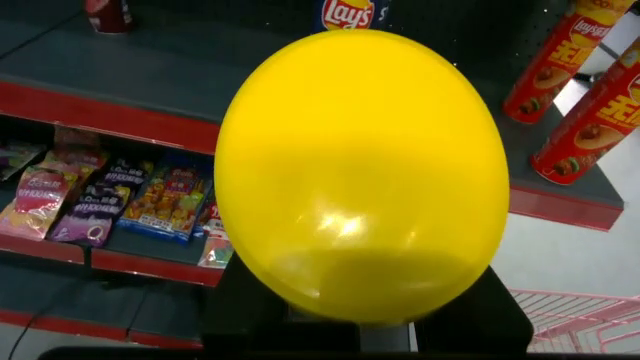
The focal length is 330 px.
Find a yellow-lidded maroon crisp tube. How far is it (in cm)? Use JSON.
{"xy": [592, 15], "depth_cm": 46.1}
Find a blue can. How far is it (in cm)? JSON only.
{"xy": [352, 18], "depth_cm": 31.1}
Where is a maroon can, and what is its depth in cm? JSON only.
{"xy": [114, 25], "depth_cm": 51.5}
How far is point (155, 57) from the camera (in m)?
0.506
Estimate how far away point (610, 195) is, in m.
0.476
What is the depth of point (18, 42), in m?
0.468
